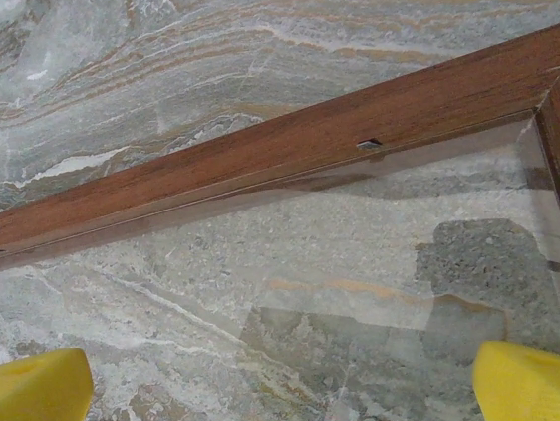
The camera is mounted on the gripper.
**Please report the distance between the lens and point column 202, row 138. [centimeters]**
14.6 cm

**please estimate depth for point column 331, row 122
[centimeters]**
11.5 cm

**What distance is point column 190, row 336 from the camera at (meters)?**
0.135 m

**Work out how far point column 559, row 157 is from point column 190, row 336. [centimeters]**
12.1 cm

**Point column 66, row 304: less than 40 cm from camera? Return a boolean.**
true

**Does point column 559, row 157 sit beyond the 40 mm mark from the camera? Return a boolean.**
true

